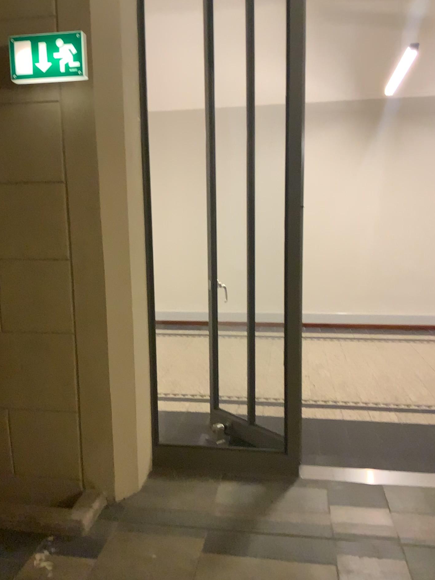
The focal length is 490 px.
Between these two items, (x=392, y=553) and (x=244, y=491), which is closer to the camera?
(x=392, y=553)

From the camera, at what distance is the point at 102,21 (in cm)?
239

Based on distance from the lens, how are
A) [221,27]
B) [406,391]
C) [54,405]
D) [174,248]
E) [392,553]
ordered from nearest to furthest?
[392,553] → [54,405] → [174,248] → [221,27] → [406,391]

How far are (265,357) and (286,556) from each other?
6.69 feet

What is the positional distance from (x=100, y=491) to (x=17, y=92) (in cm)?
211

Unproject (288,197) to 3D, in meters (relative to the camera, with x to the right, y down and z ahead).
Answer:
(0.38, -0.50, 2.62)

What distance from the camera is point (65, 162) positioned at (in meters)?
2.45

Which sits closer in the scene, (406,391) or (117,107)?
(117,107)

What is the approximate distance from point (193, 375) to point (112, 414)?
1.68 m

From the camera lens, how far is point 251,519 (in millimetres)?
2480

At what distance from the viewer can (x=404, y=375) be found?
456cm

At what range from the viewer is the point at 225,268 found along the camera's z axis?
3.49m

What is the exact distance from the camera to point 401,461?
3025mm

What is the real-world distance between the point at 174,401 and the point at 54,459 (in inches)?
56.9

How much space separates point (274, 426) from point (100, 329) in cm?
151

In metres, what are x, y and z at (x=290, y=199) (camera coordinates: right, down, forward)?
(0.39, -0.48, 2.63)

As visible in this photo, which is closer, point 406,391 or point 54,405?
point 54,405

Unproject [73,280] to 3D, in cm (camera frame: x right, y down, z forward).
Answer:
(-74, -5, 253)

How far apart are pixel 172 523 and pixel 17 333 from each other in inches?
49.7

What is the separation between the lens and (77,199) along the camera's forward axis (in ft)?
8.10

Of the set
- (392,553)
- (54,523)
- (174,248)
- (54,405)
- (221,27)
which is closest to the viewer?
(392,553)

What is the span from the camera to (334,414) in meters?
3.75

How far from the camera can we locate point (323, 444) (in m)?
3.25
